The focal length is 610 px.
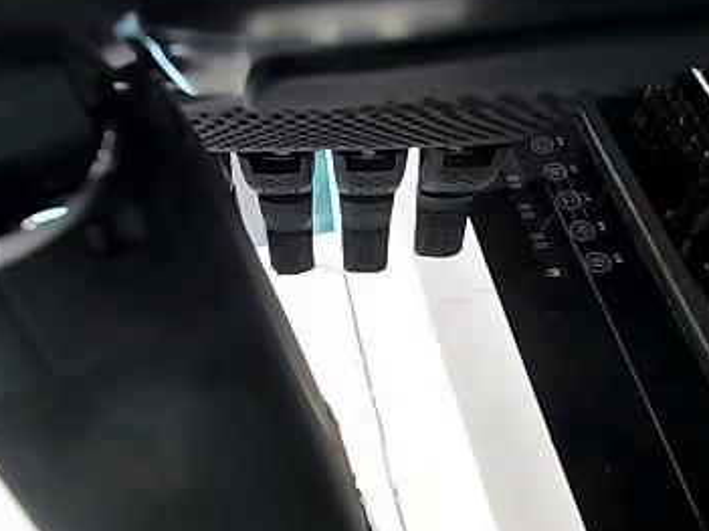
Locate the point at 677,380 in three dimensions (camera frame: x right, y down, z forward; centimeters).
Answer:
(18.8, 6.8, 36.1)

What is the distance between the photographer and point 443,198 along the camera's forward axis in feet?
0.497

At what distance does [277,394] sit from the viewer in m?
0.063

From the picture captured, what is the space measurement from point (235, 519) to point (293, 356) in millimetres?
20

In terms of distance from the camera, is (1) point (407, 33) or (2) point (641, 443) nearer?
(1) point (407, 33)

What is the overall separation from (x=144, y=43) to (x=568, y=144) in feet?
1.477

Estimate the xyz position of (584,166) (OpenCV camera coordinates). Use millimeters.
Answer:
(162, -69, 450)

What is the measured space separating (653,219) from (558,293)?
0.089 metres

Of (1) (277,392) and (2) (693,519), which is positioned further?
(2) (693,519)

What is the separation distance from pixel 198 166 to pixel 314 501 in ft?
0.129

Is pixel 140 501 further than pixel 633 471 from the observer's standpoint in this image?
No

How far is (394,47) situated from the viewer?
51 millimetres

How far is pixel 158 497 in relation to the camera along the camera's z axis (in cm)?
5.7

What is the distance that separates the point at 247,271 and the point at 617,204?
41.9cm

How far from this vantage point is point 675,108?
0.501m

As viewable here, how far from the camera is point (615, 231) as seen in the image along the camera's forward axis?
42.0cm

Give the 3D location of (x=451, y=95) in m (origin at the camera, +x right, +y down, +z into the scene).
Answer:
(0.009, -0.016, 0.061)

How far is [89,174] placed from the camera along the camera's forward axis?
0.050 meters

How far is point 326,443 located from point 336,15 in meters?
0.047

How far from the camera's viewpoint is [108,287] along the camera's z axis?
0.163 ft

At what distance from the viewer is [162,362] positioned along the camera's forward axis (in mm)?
54
